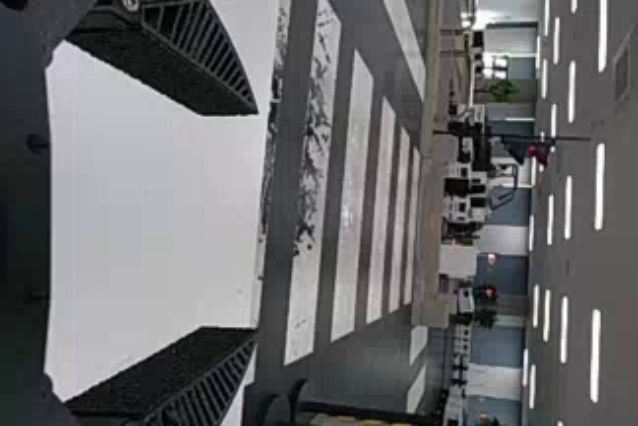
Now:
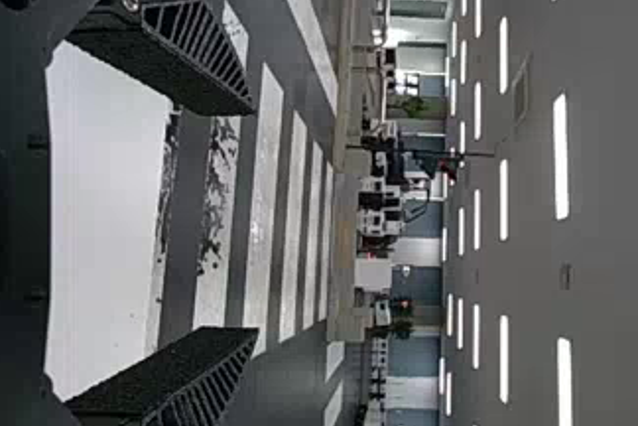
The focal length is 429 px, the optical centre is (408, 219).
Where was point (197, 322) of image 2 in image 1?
[294, 300]
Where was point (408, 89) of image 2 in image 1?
[496, 73]
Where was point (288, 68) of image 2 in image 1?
[378, 53]
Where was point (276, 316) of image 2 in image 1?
[364, 298]
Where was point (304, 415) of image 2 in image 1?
[388, 394]
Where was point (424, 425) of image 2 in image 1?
[506, 415]
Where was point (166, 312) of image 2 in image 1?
[266, 289]
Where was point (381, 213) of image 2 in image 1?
[466, 200]
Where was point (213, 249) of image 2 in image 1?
[308, 231]
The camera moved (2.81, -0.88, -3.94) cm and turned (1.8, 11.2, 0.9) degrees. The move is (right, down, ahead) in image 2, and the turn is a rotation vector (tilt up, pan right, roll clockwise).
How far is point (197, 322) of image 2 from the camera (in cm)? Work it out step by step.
Same point in image 1: (294, 300)
Lens distortion: small
Without the rotation = (294, 300) rotated by (-1.8, -11.2, -0.9) degrees = (198, 323)
Shift in x = 198 − 197 = 1 px, too small to triangulate
Depth ≈ 233.3 cm
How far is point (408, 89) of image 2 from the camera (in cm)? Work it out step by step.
Same point in image 1: (496, 73)
Lens distortion: small
Without the rotation = (496, 73) rotated by (-1.8, -11.2, -0.9) degrees = (408, 90)
Shift in y = 90 − 89 = 1 px, too small to triangulate
Depth ≈ 1279.8 cm
